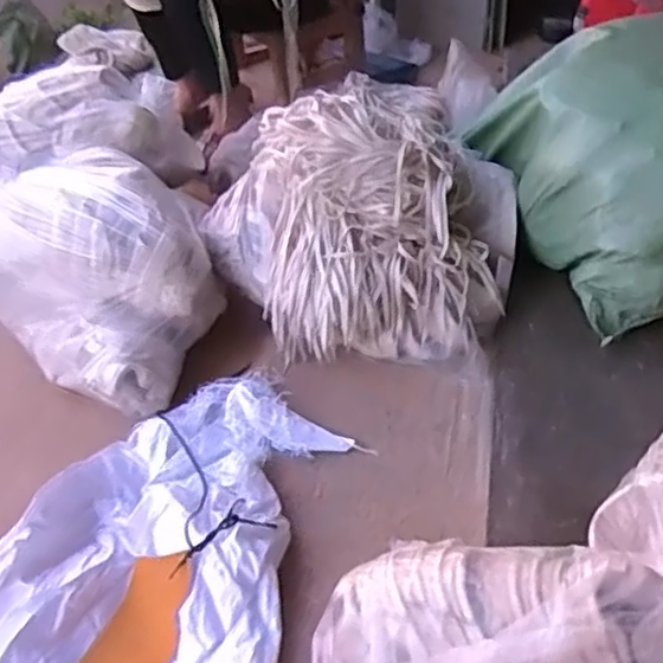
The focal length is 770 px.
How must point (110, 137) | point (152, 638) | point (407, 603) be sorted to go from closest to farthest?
point (407, 603), point (152, 638), point (110, 137)

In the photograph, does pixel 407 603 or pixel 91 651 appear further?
pixel 91 651

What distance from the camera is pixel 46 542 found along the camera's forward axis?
41.18 inches

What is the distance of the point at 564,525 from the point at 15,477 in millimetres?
855

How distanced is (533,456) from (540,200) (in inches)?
19.40

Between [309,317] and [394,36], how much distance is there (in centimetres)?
162.1

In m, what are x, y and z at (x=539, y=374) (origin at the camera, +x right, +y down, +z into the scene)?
(0.354, 0.073, 1.268)

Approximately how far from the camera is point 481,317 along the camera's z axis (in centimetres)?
132.7

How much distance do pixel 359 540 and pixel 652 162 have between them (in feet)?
2.462

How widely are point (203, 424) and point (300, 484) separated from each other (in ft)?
0.617

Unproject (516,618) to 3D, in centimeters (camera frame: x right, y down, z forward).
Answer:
(19.1, 29.3, 77.0)

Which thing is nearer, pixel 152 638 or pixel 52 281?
pixel 152 638

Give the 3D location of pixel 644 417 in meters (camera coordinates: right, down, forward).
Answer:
(0.494, 0.135, 1.159)

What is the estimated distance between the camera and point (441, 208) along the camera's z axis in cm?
129.5

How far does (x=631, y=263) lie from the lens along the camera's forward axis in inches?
47.36

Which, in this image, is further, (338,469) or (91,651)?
(338,469)

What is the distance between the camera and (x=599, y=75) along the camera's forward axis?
1.288 metres

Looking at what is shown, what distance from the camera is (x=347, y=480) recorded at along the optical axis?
1141 millimetres

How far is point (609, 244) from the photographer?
1263 mm

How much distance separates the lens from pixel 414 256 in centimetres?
128.6

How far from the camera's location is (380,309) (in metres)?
1.265

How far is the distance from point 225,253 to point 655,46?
0.853m

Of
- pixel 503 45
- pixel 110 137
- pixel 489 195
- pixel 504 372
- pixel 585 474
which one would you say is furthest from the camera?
pixel 503 45
